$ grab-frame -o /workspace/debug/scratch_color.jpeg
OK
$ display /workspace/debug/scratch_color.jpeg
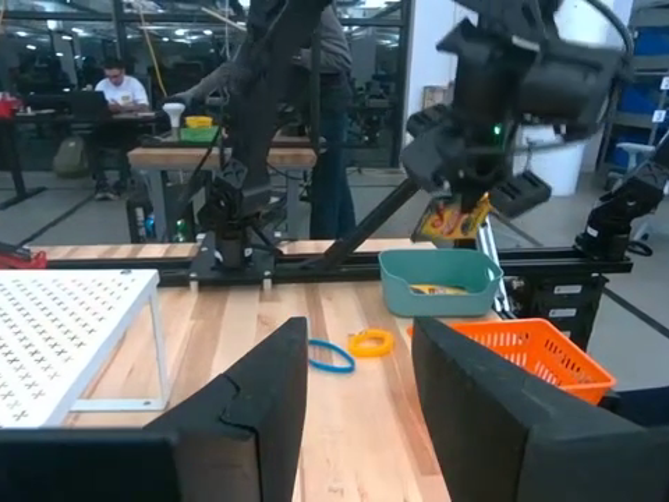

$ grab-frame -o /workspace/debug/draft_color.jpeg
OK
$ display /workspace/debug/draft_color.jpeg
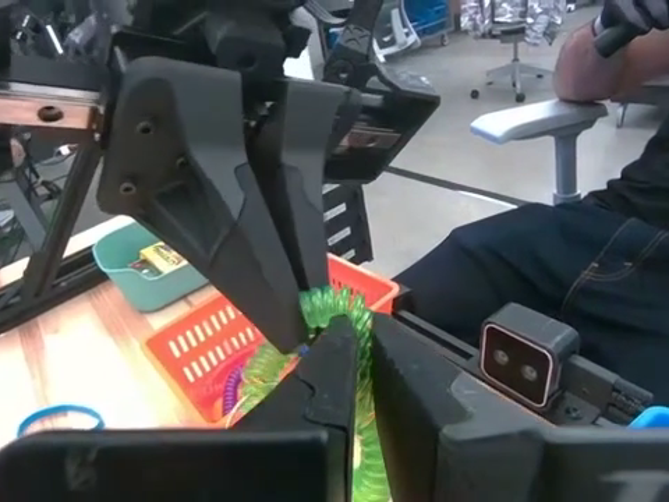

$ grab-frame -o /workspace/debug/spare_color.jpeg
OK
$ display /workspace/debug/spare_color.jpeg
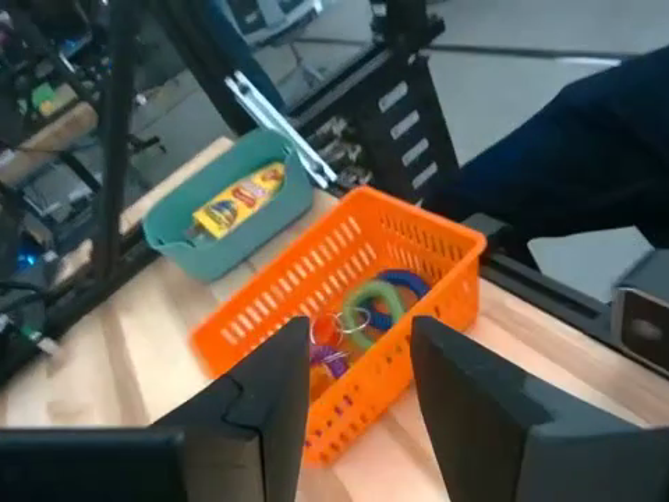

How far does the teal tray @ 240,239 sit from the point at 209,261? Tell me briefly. ~0.1 feet
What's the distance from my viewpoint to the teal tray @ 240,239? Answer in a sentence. Its depth is about 1.3 feet.
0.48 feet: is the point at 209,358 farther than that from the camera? Yep.
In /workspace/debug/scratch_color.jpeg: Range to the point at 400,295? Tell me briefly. Around 1.9 feet.
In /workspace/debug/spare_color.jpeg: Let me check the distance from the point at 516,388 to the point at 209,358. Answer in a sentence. It's about 0.8 feet.
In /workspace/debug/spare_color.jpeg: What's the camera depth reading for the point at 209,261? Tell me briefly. Roughly 1.3 feet from the viewpoint.
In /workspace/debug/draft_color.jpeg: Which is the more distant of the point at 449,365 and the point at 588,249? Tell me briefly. The point at 588,249.
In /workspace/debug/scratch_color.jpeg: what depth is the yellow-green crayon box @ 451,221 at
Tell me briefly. Somewhere near 1.6 feet.
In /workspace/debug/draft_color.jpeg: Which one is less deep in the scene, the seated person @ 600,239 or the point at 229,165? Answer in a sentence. It looks like the point at 229,165 is nearer.
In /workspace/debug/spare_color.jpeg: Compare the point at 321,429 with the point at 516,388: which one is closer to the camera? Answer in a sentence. I'd say the point at 516,388.
